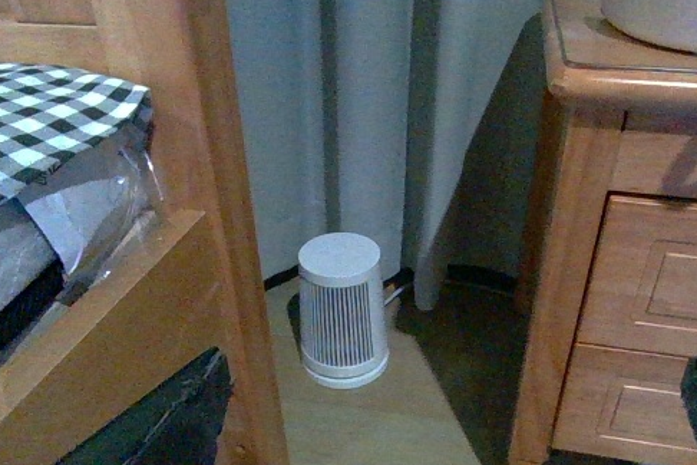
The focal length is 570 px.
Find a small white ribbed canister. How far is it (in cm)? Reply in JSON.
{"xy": [343, 309], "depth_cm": 78.2}
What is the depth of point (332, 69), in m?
0.802
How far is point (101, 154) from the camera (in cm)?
30.4
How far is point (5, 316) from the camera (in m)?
0.273
